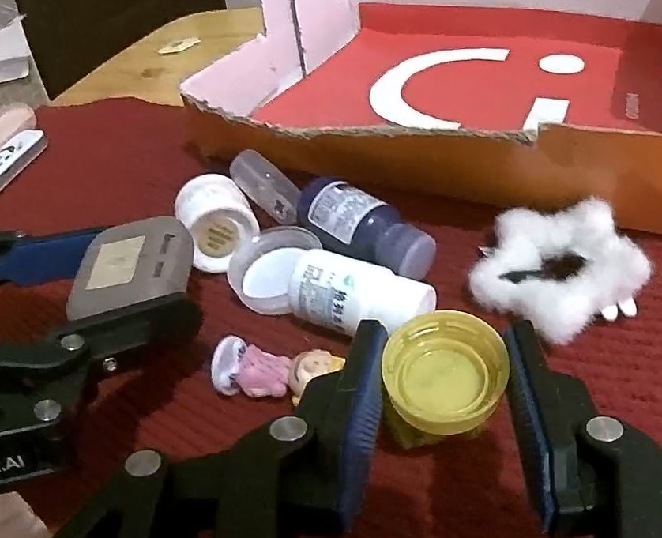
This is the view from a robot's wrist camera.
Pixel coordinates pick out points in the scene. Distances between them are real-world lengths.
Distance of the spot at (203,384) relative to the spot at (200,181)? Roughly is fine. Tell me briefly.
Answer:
Straight line: 9 centimetres.
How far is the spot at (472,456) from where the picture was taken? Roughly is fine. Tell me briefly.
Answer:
About 14 centimetres from the camera.
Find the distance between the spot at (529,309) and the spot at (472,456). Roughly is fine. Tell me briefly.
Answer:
Just about 5 centimetres.
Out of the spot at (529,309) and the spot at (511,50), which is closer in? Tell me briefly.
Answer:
That would be the spot at (529,309).
